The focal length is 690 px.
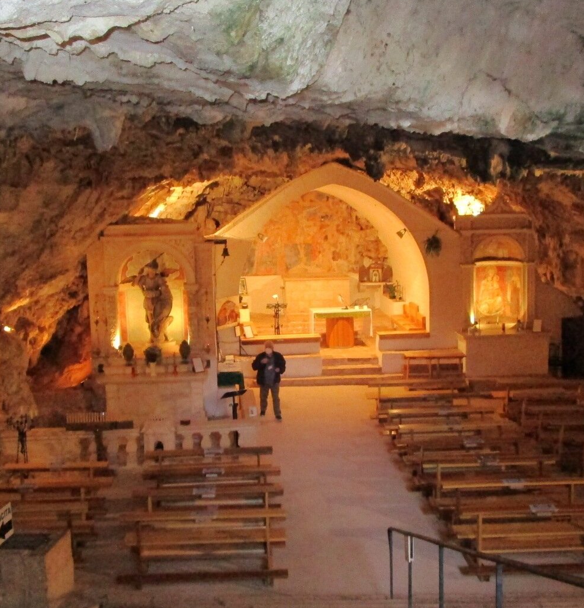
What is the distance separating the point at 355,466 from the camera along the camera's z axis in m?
11.2

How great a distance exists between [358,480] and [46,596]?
512 cm

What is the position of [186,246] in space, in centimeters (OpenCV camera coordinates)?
(-224, -122, 1460)

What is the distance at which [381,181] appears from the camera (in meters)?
18.5

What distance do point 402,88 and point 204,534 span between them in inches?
206

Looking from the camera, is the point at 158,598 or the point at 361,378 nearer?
the point at 158,598

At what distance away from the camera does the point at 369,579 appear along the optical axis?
25.6 ft

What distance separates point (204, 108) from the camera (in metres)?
6.59

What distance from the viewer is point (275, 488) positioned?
8.55m

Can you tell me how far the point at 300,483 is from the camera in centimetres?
1052

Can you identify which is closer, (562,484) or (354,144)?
(562,484)

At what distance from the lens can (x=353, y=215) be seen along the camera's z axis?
72.7ft

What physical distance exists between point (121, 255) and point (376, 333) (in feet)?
23.4

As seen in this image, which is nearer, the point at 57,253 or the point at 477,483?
the point at 477,483

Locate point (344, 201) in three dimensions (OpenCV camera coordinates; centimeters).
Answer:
(164, -315, 2134)

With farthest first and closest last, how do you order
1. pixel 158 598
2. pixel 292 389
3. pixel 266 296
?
pixel 266 296
pixel 292 389
pixel 158 598

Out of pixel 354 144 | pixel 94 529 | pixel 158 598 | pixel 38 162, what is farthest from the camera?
pixel 354 144

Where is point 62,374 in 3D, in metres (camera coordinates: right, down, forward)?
(-5.91, 1.82, 17.81)

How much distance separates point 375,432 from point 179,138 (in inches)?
256

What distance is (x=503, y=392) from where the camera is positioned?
1567 centimetres

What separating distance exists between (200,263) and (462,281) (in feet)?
22.9

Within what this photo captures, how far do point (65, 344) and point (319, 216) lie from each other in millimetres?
8873

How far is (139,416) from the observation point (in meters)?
13.9
